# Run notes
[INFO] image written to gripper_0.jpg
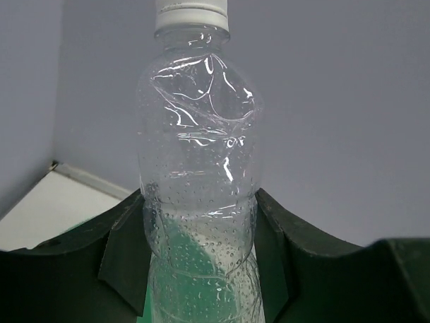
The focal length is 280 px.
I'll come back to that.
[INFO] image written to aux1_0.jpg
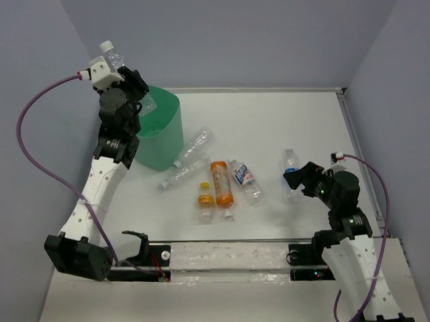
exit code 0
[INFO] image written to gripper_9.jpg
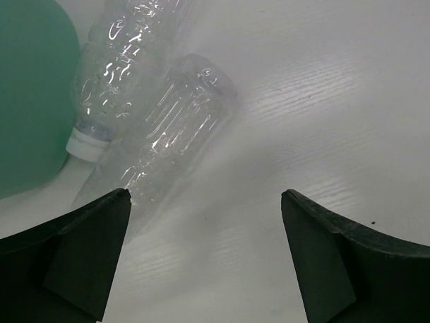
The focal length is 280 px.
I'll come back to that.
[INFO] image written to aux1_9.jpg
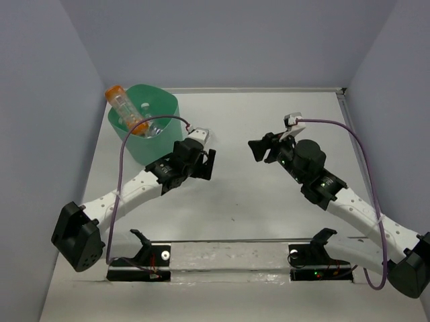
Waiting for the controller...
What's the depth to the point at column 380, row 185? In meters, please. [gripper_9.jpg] 0.275
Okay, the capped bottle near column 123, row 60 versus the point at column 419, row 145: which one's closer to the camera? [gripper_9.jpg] capped bottle near column 123, row 60
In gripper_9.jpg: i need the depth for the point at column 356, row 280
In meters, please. 0.072
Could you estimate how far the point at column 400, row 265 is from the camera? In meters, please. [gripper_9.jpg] 0.055
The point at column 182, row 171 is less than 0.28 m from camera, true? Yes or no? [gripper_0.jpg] yes
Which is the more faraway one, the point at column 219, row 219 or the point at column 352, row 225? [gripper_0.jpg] point at column 352, row 225
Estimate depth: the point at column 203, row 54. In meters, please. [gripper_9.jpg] 0.270
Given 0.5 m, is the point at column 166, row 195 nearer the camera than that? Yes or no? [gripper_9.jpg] yes
